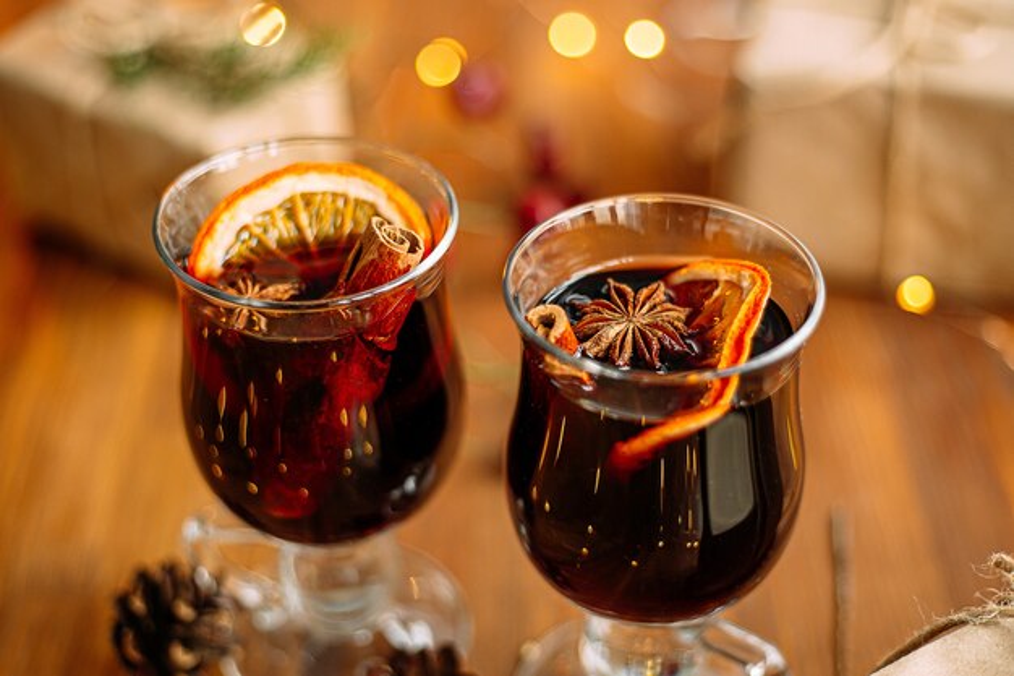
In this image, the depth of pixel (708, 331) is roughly 0.472 meters.
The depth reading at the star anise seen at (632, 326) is 0.470 meters.
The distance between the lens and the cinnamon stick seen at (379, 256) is 0.472 meters.
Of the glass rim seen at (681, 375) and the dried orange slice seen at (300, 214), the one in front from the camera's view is the glass rim.
